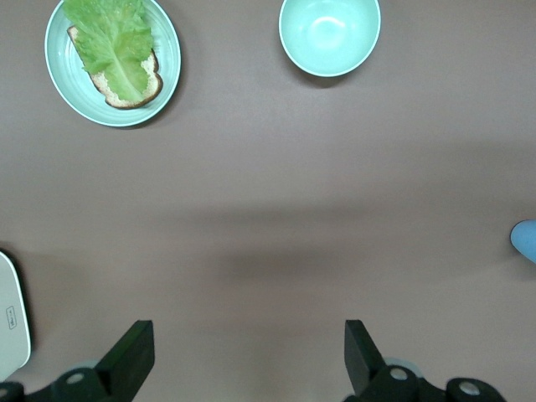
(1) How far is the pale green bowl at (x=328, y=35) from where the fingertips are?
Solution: 44.6cm
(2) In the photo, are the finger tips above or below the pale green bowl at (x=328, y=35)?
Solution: below
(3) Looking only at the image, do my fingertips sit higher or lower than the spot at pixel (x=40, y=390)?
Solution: higher
